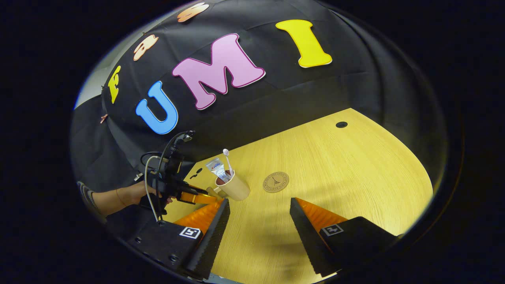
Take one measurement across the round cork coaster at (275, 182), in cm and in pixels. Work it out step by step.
Physical span ≈ 8.8 cm
Edges: (262, 186), (289, 177)
Apparent span = √((289 - 262)² + (186 - 177)²) = 28 px
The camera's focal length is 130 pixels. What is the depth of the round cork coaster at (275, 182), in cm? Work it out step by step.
Depth = focal length × physical span / apparent span = 130 × 8.8 / 28 = 40.9 cm
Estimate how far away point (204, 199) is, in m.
0.316
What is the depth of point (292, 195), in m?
0.305
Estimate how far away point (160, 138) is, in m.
0.683
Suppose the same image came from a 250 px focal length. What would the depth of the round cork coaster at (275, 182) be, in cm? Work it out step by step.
Depth = focal length × physical span / apparent span = 250 × 8.8 / 28 = 78.6 cm
